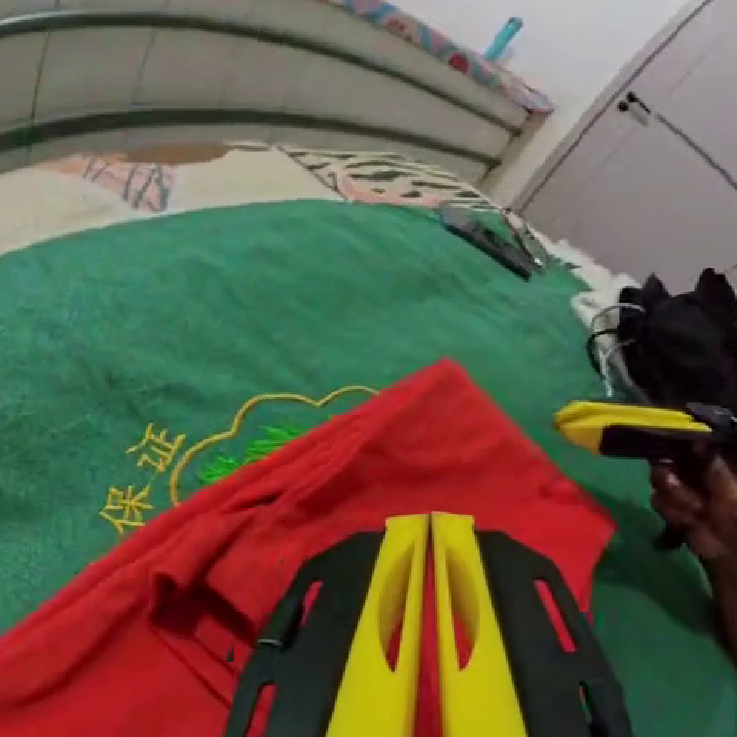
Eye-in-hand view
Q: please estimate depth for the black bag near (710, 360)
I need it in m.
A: approximately 0.499 m
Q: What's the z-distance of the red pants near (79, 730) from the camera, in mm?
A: approximately 111 mm
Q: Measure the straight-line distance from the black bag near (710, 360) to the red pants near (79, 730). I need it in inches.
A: approximately 28.6 in
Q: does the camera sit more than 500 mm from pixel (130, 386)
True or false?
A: false
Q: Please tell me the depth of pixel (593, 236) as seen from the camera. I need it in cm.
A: approximately 212.6 cm
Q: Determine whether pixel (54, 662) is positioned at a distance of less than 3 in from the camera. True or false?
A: false
